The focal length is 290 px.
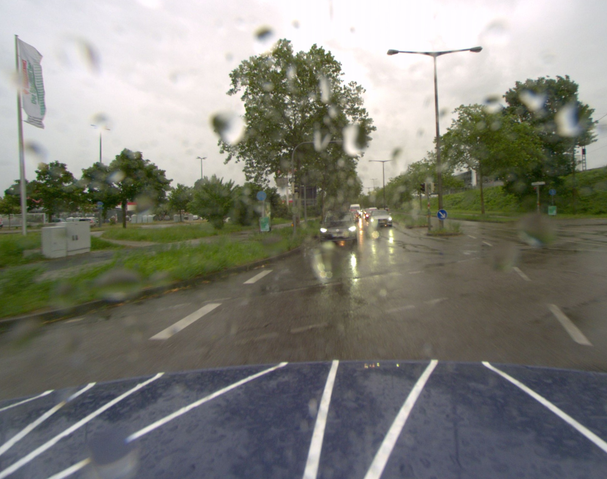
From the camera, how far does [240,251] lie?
1026cm

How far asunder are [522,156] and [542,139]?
727 cm

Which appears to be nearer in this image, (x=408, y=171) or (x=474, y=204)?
(x=474, y=204)

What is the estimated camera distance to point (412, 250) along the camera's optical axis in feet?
38.1

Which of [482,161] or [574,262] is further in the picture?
[482,161]

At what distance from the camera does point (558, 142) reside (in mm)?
31656

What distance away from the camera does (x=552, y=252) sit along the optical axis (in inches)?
367

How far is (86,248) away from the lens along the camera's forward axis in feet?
42.6

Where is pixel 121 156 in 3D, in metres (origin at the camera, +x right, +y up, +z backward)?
(-14.73, 6.93, -25.48)

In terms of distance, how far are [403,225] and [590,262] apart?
16402mm

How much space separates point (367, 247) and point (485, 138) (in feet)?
92.7

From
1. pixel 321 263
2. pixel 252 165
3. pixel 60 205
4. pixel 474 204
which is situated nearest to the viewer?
pixel 321 263

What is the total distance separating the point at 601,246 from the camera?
995cm

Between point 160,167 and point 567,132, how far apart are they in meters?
43.7

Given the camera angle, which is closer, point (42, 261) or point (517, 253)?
point (517, 253)

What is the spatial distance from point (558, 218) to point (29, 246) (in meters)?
37.5

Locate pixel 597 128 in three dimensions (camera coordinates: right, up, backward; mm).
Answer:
(37146, 13947, -31611)

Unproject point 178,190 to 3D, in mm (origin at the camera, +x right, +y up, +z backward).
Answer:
(-22985, 9487, -57600)

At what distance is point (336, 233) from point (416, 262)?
16.6ft

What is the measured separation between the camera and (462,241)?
1313 centimetres

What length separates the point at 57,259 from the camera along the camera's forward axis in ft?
38.6

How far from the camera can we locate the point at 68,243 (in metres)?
12.1

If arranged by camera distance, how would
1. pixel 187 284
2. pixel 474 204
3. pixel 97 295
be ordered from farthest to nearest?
1. pixel 474 204
2. pixel 187 284
3. pixel 97 295
